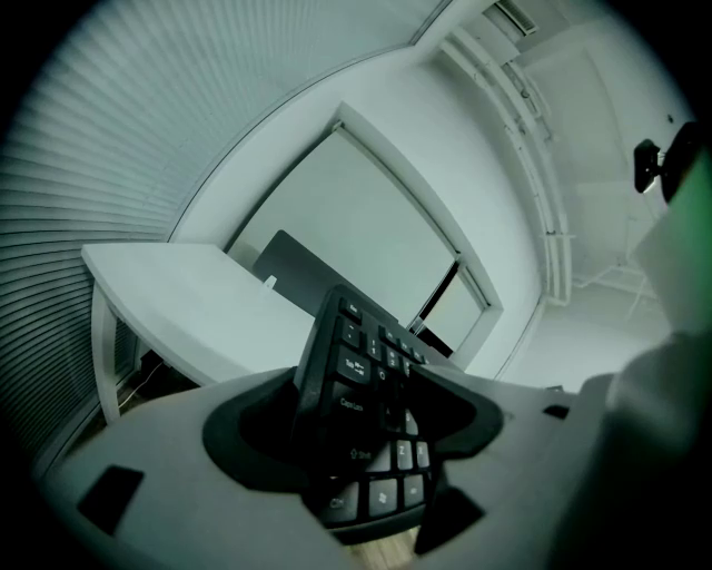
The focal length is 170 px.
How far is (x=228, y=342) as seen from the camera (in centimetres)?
29.8

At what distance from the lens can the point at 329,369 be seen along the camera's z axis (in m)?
0.095

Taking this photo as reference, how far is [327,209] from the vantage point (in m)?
0.832

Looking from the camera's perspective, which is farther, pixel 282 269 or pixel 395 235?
pixel 395 235

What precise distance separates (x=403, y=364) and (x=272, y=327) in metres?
0.451

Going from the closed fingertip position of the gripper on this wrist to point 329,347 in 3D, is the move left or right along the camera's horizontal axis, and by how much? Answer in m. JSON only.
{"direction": "left", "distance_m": 0.024}

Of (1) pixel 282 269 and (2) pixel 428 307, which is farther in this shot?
(2) pixel 428 307

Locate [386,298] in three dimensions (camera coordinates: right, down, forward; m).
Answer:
(0.205, 0.087, 1.068)

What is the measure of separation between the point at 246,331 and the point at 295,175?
30.25 inches

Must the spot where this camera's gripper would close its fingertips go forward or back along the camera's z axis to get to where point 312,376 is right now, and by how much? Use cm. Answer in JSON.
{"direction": "back", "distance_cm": 2.2}

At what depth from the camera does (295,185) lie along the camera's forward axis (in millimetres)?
753

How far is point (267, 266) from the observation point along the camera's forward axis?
65.3cm

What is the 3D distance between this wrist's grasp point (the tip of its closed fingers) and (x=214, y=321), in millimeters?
381

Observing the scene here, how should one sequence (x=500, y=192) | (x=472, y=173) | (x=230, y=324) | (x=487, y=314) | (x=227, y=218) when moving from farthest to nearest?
(x=487, y=314) → (x=500, y=192) → (x=472, y=173) → (x=227, y=218) → (x=230, y=324)

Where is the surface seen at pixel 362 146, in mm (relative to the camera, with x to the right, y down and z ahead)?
(42, -787, 792)

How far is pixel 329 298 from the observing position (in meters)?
0.128

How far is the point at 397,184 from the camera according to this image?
0.906 m

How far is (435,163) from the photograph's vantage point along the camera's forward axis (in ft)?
2.657

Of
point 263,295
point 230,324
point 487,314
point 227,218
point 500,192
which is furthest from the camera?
point 487,314

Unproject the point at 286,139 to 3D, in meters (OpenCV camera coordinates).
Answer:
(-0.306, -0.656, 0.585)

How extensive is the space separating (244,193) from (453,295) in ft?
5.341

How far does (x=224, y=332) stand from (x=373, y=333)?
0.360 m

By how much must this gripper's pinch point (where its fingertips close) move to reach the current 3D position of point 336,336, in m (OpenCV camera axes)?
(-0.020, -0.019, 0.001)

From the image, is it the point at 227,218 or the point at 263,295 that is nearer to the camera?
the point at 263,295

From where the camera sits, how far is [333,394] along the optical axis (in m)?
0.083

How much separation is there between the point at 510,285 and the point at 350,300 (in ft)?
6.590

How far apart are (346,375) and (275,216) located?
0.871 m
